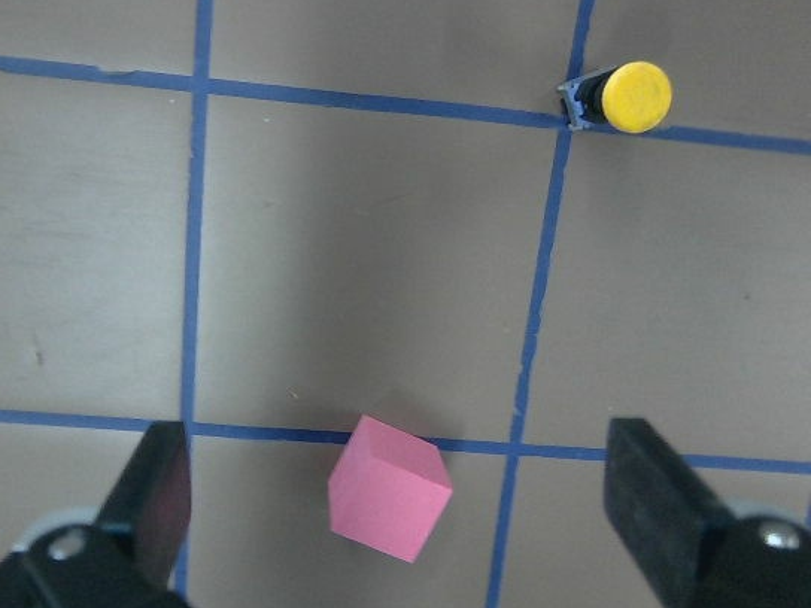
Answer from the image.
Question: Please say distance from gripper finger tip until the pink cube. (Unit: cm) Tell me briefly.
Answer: Distance from the fingertips to the pink cube: 29.6 cm.

